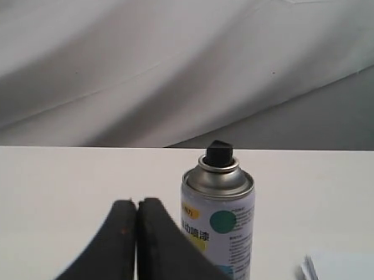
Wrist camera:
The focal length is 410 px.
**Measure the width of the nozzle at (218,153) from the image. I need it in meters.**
approximately 0.020 meters

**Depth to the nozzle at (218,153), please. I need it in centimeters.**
approximately 30.9 centimeters

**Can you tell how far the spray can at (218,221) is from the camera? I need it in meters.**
approximately 0.293 meters

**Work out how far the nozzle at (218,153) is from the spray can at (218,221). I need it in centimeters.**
approximately 5.0 centimeters

